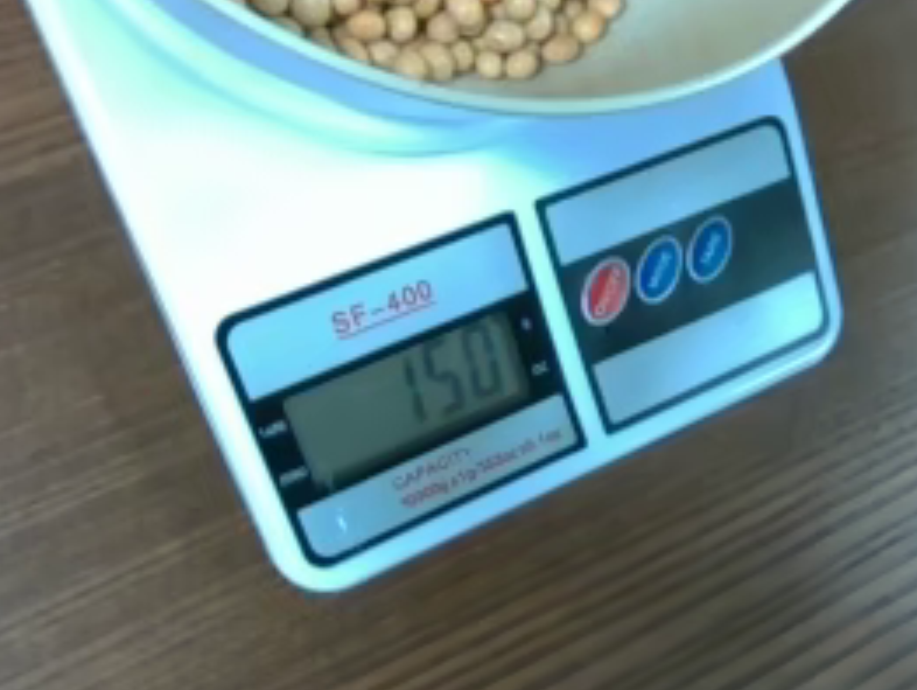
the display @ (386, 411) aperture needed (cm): 2.1
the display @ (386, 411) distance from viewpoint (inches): 9.4
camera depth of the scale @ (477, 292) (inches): 9.6
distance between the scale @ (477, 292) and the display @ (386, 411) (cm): 3.2
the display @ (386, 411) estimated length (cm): 5.0
